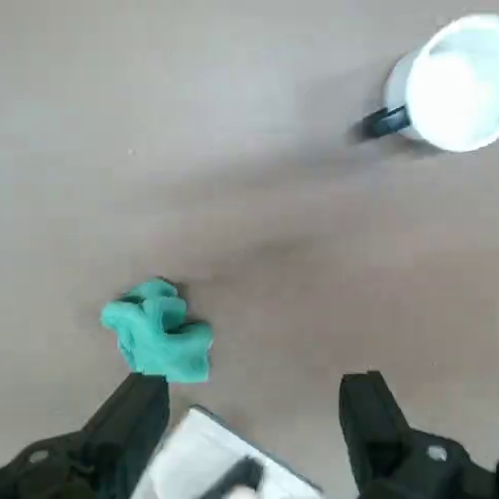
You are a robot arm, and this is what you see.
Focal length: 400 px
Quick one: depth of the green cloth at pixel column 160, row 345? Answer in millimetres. Looks like 396 millimetres.
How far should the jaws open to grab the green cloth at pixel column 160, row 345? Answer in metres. 0.072 metres or so.
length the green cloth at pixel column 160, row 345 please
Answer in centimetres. Best guess, 11.7 centimetres.
